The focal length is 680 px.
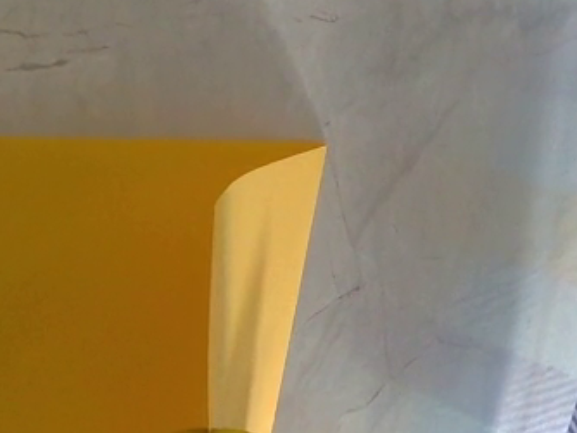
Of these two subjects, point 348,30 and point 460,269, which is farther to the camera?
point 460,269

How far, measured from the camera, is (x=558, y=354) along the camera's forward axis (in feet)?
1.614

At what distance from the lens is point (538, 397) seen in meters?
0.477

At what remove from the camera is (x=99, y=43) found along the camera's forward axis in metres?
0.100

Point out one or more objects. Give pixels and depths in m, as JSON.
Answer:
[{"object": "thin yellow-orange folded paper", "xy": [76, 295], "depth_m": 0.103}]

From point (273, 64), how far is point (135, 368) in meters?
0.065

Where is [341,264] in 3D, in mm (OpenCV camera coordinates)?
(14, 13, 187)

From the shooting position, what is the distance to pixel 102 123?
0.345ft

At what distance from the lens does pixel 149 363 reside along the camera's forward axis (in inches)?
4.62

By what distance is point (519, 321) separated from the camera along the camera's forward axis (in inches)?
14.56

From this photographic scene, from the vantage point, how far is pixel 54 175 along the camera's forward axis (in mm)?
96

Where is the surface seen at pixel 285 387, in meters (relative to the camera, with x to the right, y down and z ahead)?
(-0.001, 0.045, 0.181)

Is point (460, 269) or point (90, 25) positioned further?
point (460, 269)

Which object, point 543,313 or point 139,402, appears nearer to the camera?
point 139,402

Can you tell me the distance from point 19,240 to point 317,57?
81 millimetres

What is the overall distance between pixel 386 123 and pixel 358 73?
0.077 ft

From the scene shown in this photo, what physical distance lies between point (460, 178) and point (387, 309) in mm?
54

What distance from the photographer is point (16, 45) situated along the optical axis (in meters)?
0.089
